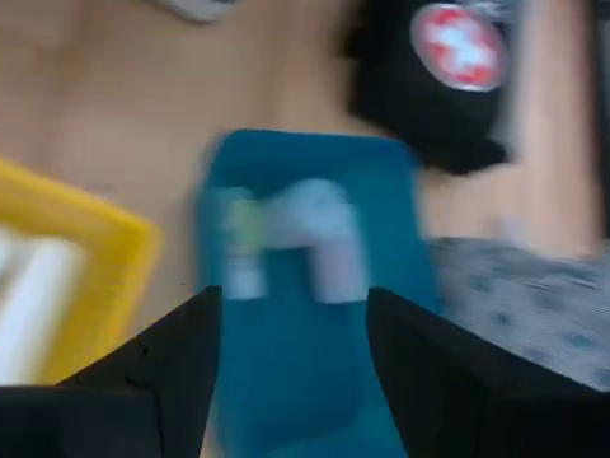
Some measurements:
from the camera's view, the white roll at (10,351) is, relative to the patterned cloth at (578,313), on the left.
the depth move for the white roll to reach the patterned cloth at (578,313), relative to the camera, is farther
